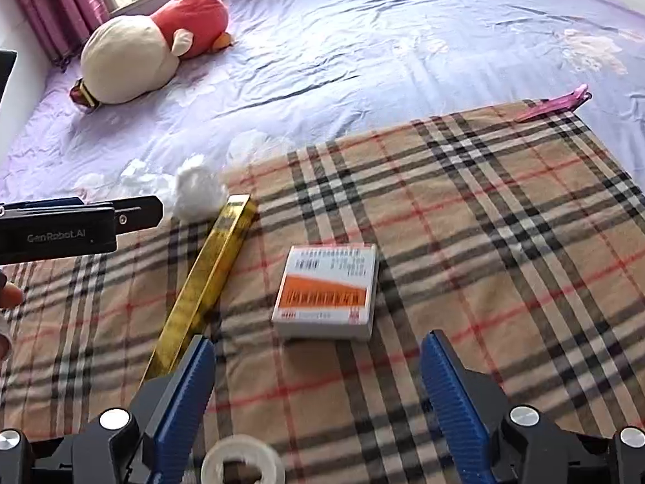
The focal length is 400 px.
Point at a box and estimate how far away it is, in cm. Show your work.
Location: (327, 290)
Opposite edges: (279, 290), (374, 292)
Apparent span = sqrt((374 - 279)^2 + (292 - 290)^2) = 95 px
True span: about 5.1 cm
Distance = focal length * true span / apparent span = 400 * 5.1 / 95 = 21.5 cm
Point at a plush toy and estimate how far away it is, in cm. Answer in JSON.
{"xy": [130, 56], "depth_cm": 93.5}
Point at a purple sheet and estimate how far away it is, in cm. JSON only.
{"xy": [388, 36], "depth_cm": 93.6}
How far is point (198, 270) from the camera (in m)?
0.24
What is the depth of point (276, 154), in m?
0.72
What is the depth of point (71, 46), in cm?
133.5
